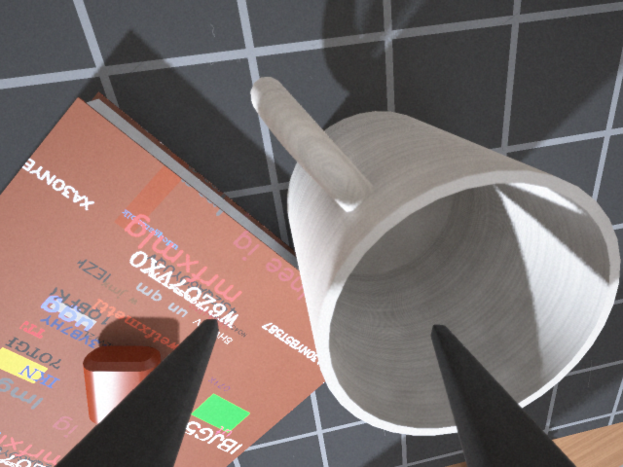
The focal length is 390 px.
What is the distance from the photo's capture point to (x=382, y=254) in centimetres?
19.9

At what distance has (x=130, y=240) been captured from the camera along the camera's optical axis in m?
0.161

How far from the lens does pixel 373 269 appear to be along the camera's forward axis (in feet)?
0.664

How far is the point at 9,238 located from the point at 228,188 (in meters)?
0.085

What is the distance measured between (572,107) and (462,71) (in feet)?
0.205

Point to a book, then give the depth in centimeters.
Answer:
(99, 283), 16.7 centimeters

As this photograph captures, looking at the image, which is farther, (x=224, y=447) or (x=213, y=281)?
(x=224, y=447)

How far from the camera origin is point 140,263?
0.542ft

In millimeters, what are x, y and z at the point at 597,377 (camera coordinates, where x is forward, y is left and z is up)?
(273, -208, -104)

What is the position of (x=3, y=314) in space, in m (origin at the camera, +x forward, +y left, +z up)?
(0.167, 0.129, -0.034)

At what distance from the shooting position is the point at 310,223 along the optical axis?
125 mm

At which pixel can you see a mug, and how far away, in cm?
(437, 263), 18.8 cm

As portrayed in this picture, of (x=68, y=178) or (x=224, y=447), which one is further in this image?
(x=224, y=447)

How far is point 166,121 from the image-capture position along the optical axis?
162 mm

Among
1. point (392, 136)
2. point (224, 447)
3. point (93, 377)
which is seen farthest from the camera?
point (224, 447)

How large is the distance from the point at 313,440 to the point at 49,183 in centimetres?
21.6

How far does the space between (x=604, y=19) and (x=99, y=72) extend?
216 mm

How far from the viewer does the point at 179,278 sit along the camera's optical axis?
17.1cm

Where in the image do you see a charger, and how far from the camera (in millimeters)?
(115, 376), 169 millimeters

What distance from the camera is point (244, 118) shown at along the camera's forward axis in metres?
0.166
